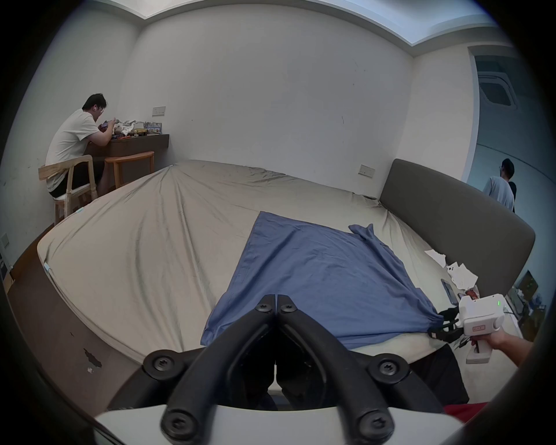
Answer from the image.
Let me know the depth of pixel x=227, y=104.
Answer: 45.9 inches
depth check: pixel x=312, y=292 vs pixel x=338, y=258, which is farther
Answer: Pixel x=338, y=258
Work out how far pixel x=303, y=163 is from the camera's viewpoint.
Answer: 56.4 inches
